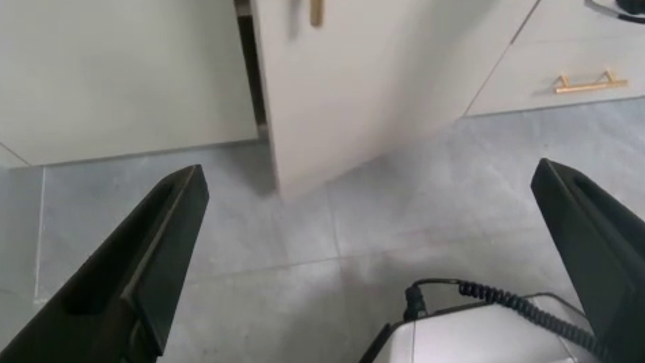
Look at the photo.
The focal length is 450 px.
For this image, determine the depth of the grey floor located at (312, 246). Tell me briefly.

Approximately 872 mm.

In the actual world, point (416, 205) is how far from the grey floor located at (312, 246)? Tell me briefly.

About 234 mm apart.

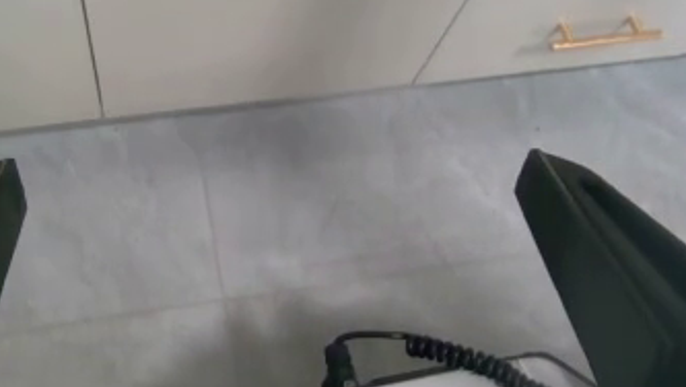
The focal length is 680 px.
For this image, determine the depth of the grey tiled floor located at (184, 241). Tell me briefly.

Approximately 873 mm.

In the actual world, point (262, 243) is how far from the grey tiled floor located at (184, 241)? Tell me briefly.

About 105 mm apart.

